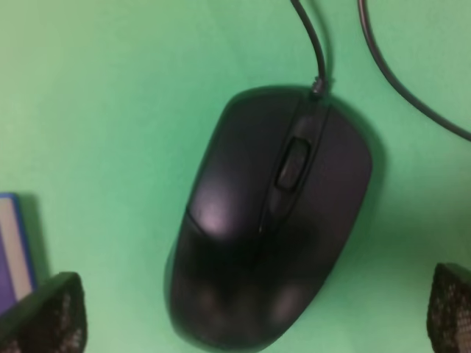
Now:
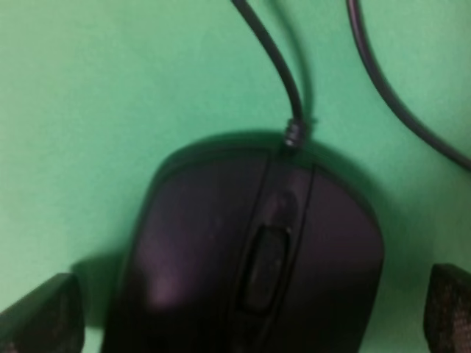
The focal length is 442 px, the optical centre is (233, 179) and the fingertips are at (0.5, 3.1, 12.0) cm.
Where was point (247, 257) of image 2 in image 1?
[285, 154]
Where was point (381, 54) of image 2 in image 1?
[380, 39]
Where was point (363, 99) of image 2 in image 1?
[367, 69]
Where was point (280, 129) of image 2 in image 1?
[309, 84]
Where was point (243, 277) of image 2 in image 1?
[281, 168]
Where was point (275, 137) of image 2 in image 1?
[306, 88]
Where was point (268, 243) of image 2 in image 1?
[297, 148]
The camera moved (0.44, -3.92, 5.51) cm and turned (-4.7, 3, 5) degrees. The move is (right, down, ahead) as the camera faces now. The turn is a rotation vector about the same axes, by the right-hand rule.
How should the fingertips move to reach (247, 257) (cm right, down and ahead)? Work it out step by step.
Same point in image 1: (285, 154)
Lens distortion: small
With the camera's turn undone = (285, 154) rotated by (4.7, -3, -5) degrees = (258, 114)
Parallax in y = 114 - 257 = -143 px
Pixels from centre = 114 - 179 = -65 px
Depth = (focal length × move down - pixels from centre × move ahead) / parallax = (442 × (-3.92) - (-65) × 5.51) / (-143) = (-1732.64 - (-358.15)) / (-143) = -1374.49 / (-143) = 9.6 cm
Right of the camera = (x - centre x) × depth / focal length = (247 - 233) × 9.6 / 442 = 0.3 cm
Down from the camera = (y - centre y) × depth / focal length = (257 - 179) × 9.6 / 442 = 1.7 cm
Offset = (right, down, depth) - fingertips = (0.3, 1.7, 9.6) - (0.5, 3.1, 12.0) = (-0.2, -1.4, -2.4) cm
If I closed now, would that point be between the fingertips? no
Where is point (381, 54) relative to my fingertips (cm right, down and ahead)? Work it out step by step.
Same point in image 1: (380, 39)
Lens distortion: small
With the camera's turn undone = (380, 39) rotated by (4.7, -3, -5) degrees = (344, -11)
Parallax in y = -11 - 54 = -65 px
Pixels from centre = -11 - 179 = -190 px
Depth = (focal length × move down - pixels from centre × move ahead) / parallax = (442 × (-3.92) - (-190) × 5.51) / (-65) = (-1732.64 - (-1046.9)) / (-65) = -685.74 / (-65) = 10.5 cm
Right of the camera = (x - centre x) × depth / focal length = (381 - 233) × 10.5 / 442 = 3.5 cm
Down from the camera = (y - centre y) × depth / focal length = (54 - 179) × 10.5 / 442 = -3.0 cm
Offset = (right, down, depth) - fingertips = (3.5, -3.0, 10.5) - (0.5, 3.1, 12.0) = (3.0, -6.1, -1.5) cm
If I closed now, would that point be between the fingertips? no
